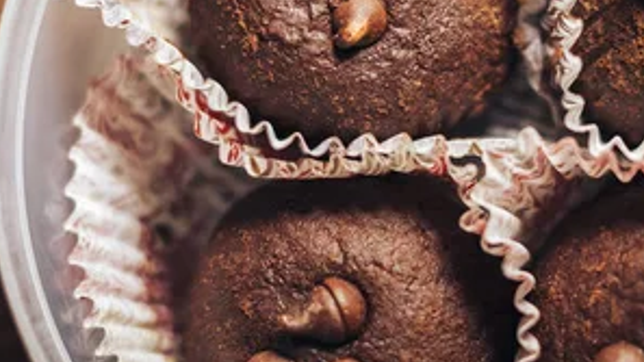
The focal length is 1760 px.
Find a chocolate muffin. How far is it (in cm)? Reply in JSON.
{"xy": [352, 343], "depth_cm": 23.5}
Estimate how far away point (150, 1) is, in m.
0.25
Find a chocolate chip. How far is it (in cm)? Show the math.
Location: (330, 313)
Endpoints: (289, 332), (365, 298)
Span in pixels = √((365 - 289)² + (332 - 298)²) = 83 px
True span ≈ 1.1 cm
Depth = focal length × true span / span in pixels = 1760 × 1.1 / 83 = 23.3 cm
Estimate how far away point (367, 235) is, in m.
0.24
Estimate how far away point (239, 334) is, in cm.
23.9
